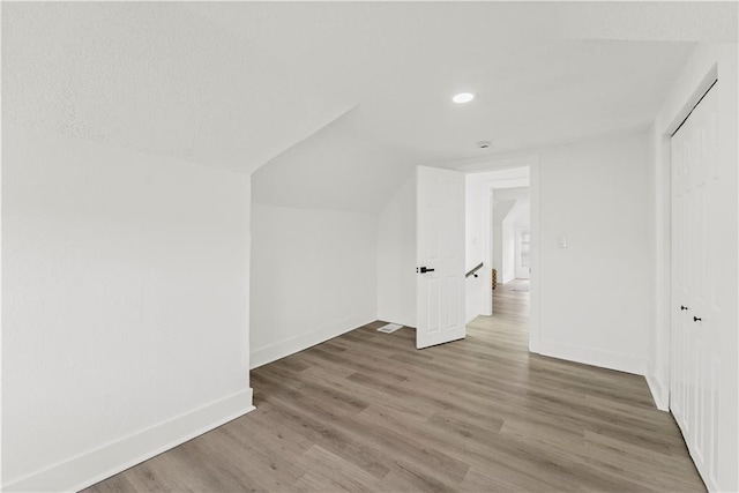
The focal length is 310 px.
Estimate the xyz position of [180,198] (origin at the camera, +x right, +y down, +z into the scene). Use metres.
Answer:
(-1.18, -0.30, 1.94)

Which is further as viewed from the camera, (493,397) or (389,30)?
(493,397)

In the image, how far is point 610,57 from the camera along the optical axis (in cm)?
168

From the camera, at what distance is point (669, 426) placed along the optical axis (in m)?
2.08

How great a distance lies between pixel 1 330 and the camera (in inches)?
54.2

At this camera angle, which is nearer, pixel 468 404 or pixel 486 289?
pixel 468 404

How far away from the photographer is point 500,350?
351 centimetres

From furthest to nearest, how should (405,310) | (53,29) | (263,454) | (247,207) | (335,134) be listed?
(405,310)
(335,134)
(247,207)
(263,454)
(53,29)

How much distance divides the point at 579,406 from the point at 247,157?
120 inches

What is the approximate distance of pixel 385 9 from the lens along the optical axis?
1235mm

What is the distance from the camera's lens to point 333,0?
1.18 m

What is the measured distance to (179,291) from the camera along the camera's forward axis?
196 centimetres

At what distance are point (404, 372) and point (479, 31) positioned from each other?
8.78ft

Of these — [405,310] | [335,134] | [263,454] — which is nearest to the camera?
[263,454]

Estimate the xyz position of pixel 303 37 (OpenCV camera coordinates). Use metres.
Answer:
(-0.31, -0.96, 1.42)

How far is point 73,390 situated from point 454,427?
7.24ft

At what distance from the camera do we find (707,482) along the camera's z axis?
1.54 metres

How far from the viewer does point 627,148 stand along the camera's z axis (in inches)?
115

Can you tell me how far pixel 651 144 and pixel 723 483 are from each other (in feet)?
8.34

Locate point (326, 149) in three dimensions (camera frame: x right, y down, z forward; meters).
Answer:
(-0.43, -0.96, 3.06)

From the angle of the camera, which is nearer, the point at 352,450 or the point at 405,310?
the point at 352,450

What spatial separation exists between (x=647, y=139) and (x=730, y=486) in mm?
2787

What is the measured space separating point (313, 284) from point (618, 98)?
3.27m
